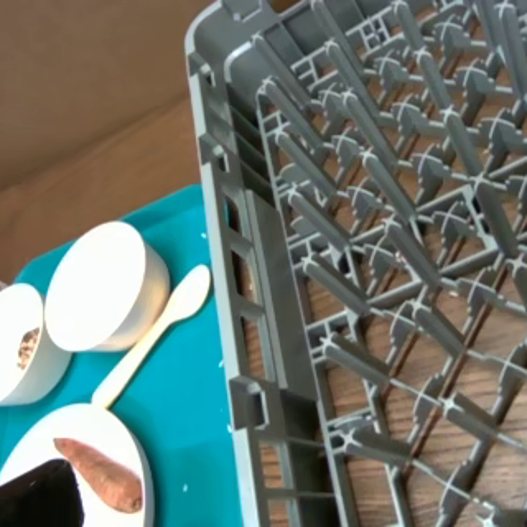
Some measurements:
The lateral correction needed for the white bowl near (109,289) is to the left.
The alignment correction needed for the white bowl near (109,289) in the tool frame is 7.7 inches left and 4.6 inches down.
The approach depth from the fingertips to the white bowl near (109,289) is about 13.6 inches.
